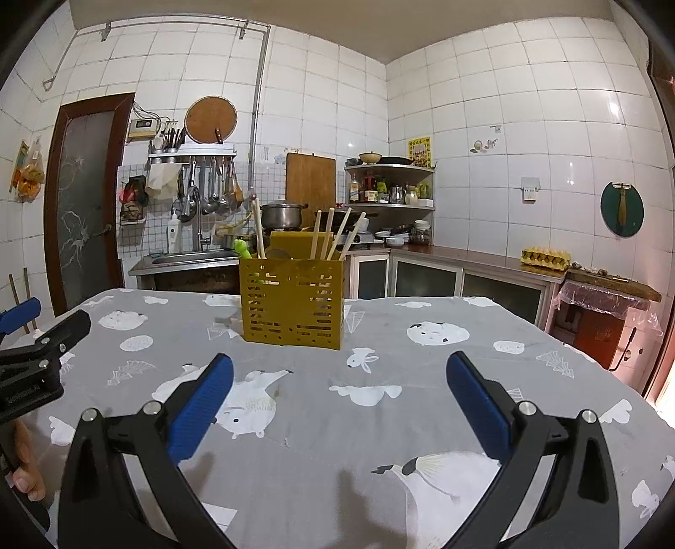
Input: Identify the one closer to the camera: the surface at (299, 88) or the surface at (427, 162).
Output: surface at (299, 88)
Input: Identify the one closer to the camera: the surface at (305, 417) or the surface at (182, 463).
Output: surface at (182, 463)
Input: Identify the one closer to the camera: the surface at (321, 324) or the surface at (411, 120).
Output: surface at (321, 324)
Input: Determine the distance from the surface at (427, 162) to the surface at (321, 324). (Unit: m) Number only.
Output: 2.08
Input: How far back from the lens is the surface at (319, 500), in m? Number only.
Output: 0.13
